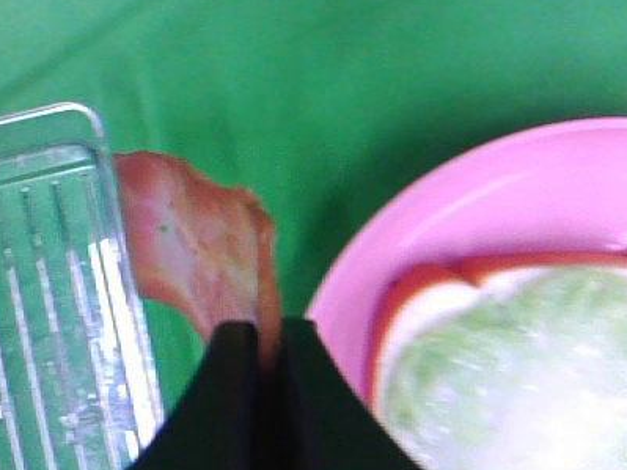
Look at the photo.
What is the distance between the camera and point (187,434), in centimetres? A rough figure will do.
The depth is 9 cm.
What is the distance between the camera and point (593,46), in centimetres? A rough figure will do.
28 cm, roughly.
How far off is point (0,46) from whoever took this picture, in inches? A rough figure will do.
Depth: 11 in.
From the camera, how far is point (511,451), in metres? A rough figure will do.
Maybe 0.27 m.
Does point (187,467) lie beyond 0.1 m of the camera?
no
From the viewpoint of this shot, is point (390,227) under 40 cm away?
yes
